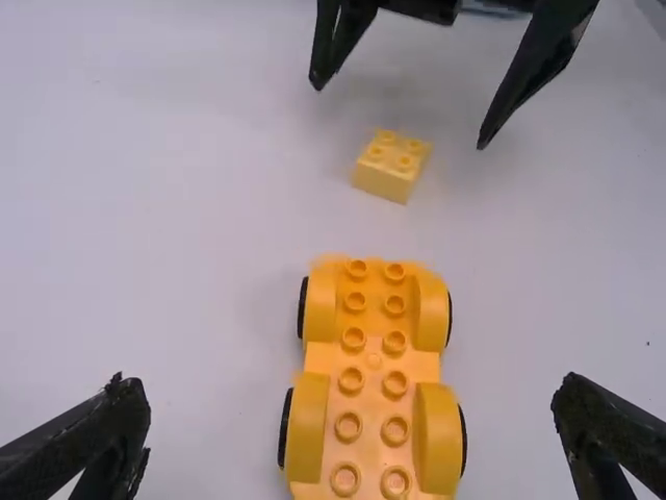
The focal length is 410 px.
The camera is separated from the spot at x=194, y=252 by 203mm.
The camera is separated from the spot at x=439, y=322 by 155mm.
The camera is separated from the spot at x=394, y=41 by 350mm.
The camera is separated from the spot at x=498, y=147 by 269mm.
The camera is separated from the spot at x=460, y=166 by 255mm.
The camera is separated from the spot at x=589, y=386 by 84mm.
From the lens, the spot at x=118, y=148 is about 246mm away.
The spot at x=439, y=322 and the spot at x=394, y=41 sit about 287mm from each other.
